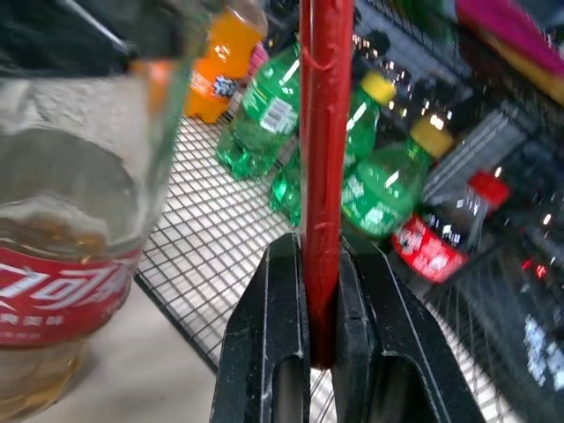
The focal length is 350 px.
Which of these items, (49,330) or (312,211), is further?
(49,330)

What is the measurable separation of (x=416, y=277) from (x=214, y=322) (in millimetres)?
171

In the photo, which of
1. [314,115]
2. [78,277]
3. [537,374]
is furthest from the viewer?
[537,374]

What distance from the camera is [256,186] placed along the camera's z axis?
380 millimetres

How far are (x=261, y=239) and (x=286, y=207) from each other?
5.5 centimetres

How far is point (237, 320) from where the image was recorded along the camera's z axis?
6.5 centimetres

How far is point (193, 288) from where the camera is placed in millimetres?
229

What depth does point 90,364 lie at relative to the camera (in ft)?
0.541

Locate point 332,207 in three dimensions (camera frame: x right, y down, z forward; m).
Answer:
(0.010, -0.001, 0.062)

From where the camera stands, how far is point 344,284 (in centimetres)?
6.8

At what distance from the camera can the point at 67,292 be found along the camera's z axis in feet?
0.308

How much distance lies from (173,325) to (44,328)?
0.111 m

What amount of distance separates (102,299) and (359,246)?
0.079m

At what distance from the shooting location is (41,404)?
13.7 cm

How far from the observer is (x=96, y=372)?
164 millimetres

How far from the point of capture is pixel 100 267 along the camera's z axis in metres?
0.098

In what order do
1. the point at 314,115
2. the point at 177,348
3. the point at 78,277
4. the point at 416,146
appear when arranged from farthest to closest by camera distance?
the point at 416,146 > the point at 177,348 > the point at 78,277 > the point at 314,115

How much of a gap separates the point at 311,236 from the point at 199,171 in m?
0.287

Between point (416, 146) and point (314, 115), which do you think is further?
point (416, 146)

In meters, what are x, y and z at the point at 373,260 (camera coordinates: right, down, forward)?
(0.021, 0.011, 0.075)

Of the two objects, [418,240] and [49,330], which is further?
[418,240]

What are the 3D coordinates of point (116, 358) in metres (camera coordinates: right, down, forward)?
(-0.081, 0.074, 0.174)

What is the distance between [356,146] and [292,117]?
2.53 inches
